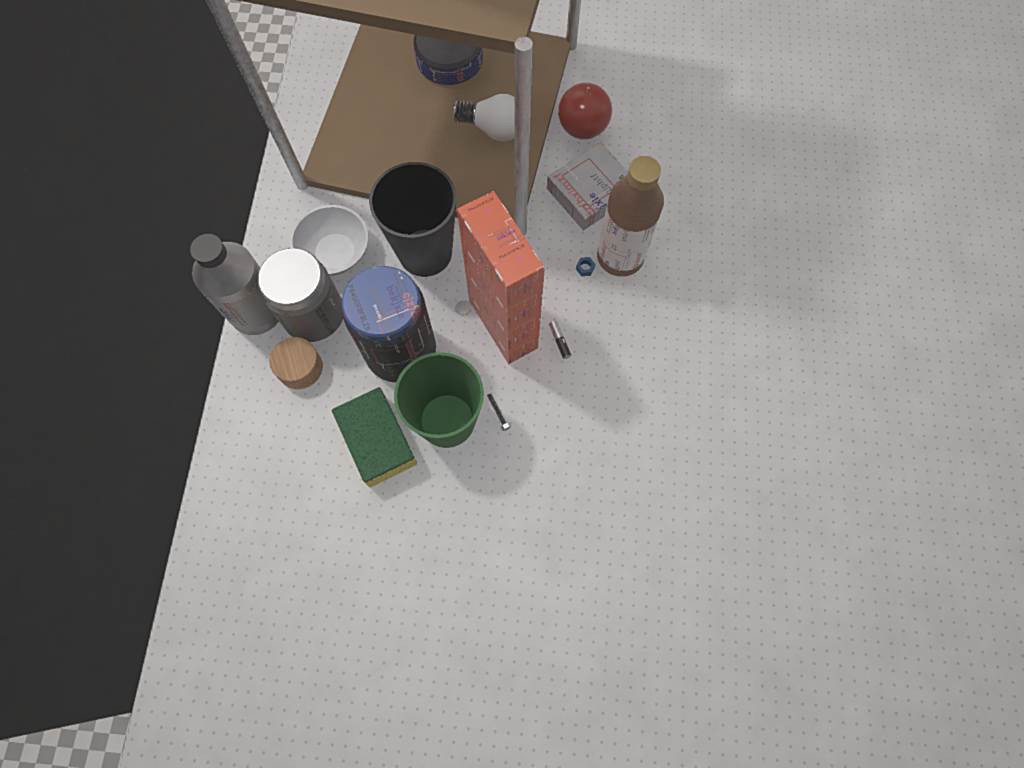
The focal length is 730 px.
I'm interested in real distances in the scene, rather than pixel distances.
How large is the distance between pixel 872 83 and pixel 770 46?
136 mm

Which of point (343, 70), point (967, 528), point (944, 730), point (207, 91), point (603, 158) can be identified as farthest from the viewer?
point (207, 91)

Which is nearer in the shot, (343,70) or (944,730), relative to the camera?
(944,730)

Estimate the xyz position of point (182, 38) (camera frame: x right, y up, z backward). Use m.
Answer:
(-0.587, 0.615, -1.302)

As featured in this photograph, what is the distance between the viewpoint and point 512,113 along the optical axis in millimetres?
843

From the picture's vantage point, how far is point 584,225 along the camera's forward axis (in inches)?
33.52

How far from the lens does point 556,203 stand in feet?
2.871

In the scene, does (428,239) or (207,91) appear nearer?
(428,239)

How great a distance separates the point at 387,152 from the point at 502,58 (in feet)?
0.648

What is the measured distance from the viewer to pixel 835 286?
0.839 meters

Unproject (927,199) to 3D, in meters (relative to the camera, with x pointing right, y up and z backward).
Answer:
(0.497, 0.221, -0.875)

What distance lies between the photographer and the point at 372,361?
2.447 ft

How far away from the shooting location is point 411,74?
3.022ft

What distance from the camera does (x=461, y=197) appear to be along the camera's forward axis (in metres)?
0.863

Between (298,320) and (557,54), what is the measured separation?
483 mm

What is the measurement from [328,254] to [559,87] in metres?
0.363

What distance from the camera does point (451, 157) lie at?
34.69 inches
